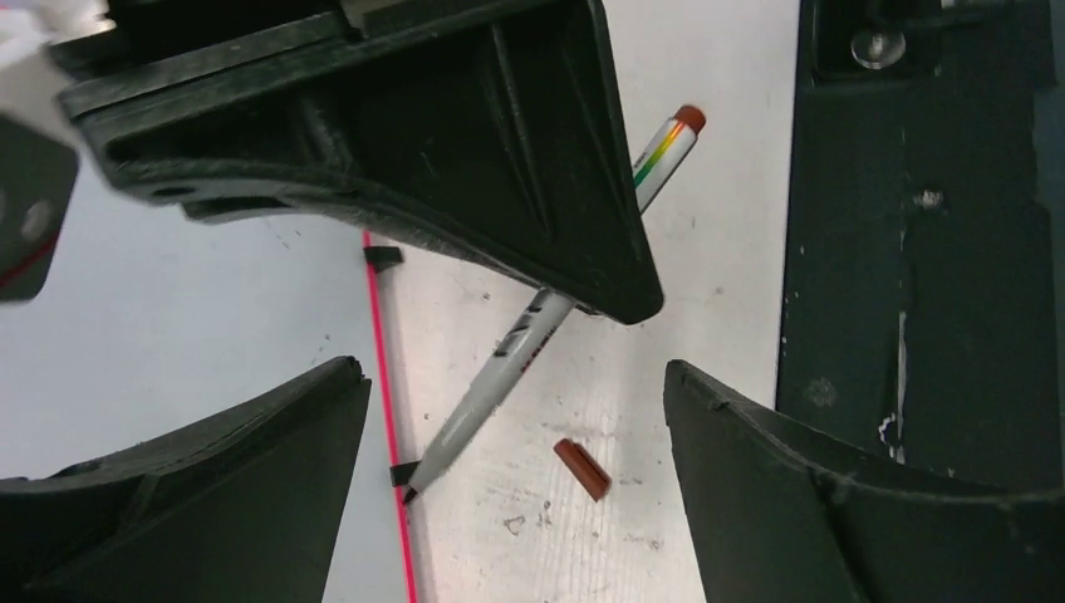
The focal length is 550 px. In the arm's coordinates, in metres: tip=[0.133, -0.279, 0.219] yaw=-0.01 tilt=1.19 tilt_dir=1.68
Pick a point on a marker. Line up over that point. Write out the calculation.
Marker: pixel (541, 319)
Where the gripper would land: (510, 370)
Offset right in the image ≈ 0.011 m
Offset up in the image ≈ 0.011 m
Image right, in the arm's axes = (cos(yaw), sin(yaw)) = (cos(-0.01), sin(-0.01)) = (1.000, -0.010)
Image up, in the arm's axes = (-sin(yaw), cos(yaw)) = (0.010, 1.000)
Move = offset right × image right + offset up × image up = 0.011 × (1.000, -0.010) + 0.011 × (0.010, 1.000) = (0.011, 0.011) m
Goal = tip + move = (0.133, -0.279) + (0.011, 0.011) = (0.144, -0.268) m
Distance to move = √(0.011² + 0.011²) = 0.016 m
Already lined up (within 0.02 m)? 0.016 < 0.02, so yes
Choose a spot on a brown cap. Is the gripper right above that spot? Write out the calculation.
Brown cap: pixel (582, 465)
Where the gripper would land: (510, 370)
Offset right in the image ≈ -0.022 m (measured in the arm's xy plane; from this camera angle, the point appears right of the landing spot)
Offset up in the image ≈ -0.025 m
Image right, in the arm's axes = (cos(yaw), sin(yaw)) = (cos(-0.01), sin(-0.01)) = (1.000, -0.010)
Image up, in the arm's axes = (-sin(yaw), cos(yaw)) = (0.010, 1.000)
Move = offset right × image right + offset up × image up = -0.022 × (1.000, -0.010) + (-0.025) × (0.010, 1.000) = (-0.022, -0.025) m
Goal = tip + move = (0.133, -0.279) + (-0.022, -0.025) = (0.111, -0.304) m
Distance to move = √((-0.022)² + (-0.025)²) = 0.033 m
Lined up (within 0.02 m)? 0.033 ≥ 0.02, so no
